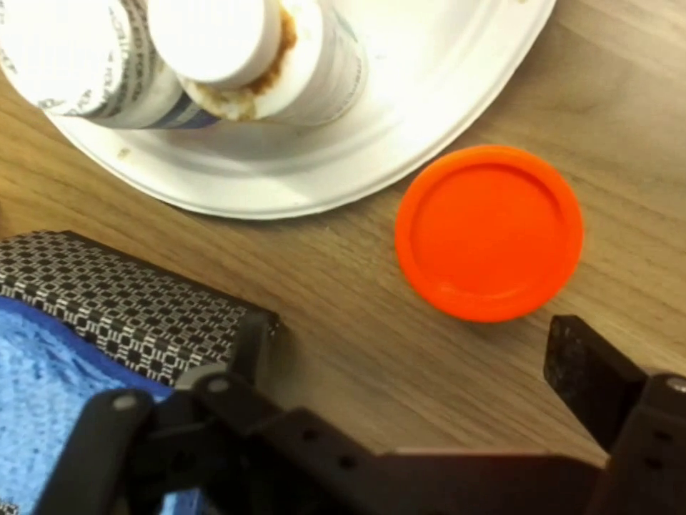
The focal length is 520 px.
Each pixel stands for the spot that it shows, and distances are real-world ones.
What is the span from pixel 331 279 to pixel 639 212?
0.386 feet

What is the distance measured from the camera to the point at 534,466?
95mm

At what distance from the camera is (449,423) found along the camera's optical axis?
229 mm

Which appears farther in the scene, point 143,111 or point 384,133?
point 384,133

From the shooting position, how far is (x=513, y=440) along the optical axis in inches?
8.89

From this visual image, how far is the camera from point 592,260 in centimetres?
20.3

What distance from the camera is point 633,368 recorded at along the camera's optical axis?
13.1 cm

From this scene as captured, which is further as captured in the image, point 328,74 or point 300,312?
point 300,312

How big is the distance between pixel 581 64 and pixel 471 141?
0.043m

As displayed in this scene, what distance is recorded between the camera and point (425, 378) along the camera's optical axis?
0.226 metres

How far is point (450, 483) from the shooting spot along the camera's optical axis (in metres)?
0.088

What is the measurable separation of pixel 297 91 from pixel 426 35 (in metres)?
0.082

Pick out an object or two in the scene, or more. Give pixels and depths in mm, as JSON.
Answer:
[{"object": "orange-lidded tub", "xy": [489, 232], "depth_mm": 156}, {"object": "patterned box", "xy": [101, 292], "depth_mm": 187}]

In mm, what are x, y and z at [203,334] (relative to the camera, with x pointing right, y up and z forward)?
(-50, -28, 185)

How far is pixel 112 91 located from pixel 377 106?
0.097 meters

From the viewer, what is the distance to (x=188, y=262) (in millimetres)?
232

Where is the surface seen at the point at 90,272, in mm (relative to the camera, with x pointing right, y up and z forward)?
(-98, -6, 197)

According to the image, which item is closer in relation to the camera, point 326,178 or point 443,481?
point 443,481
